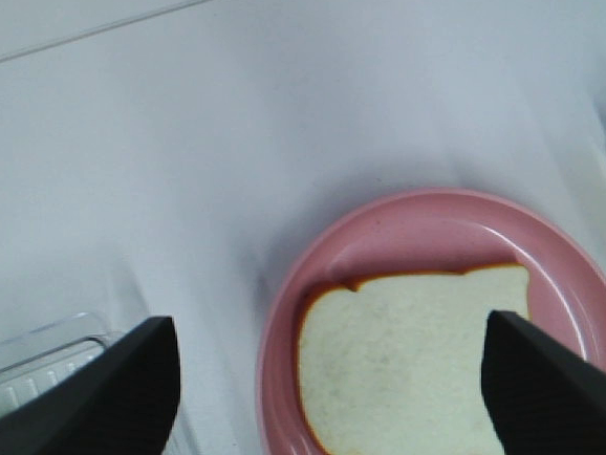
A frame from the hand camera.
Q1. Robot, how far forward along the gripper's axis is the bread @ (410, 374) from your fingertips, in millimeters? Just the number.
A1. 123

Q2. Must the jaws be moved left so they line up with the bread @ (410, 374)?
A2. No.

